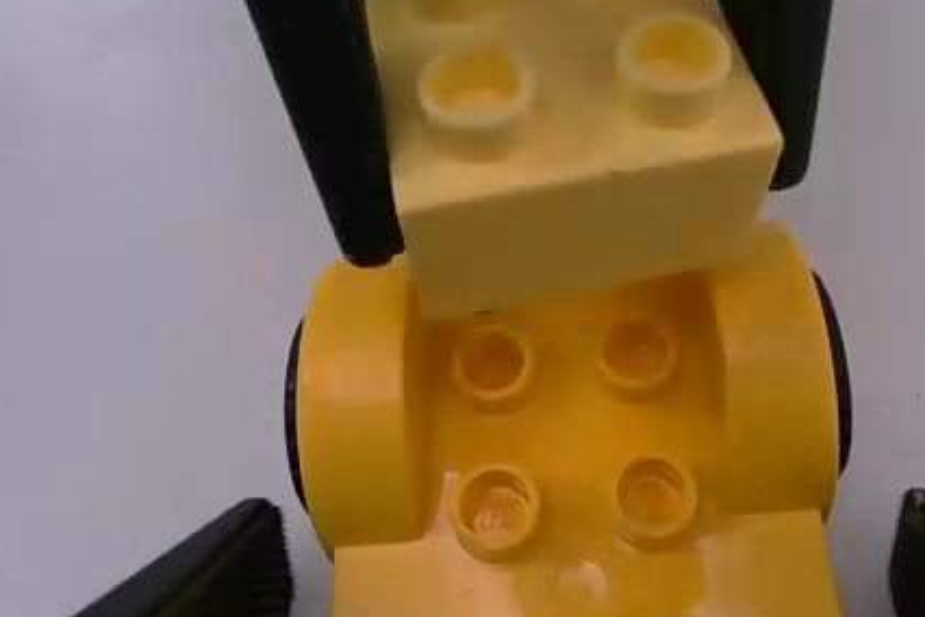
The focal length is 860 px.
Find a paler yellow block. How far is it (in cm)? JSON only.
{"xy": [585, 137], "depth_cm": 6.8}
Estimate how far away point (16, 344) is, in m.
0.128
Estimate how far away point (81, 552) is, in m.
0.110
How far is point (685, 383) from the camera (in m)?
0.090
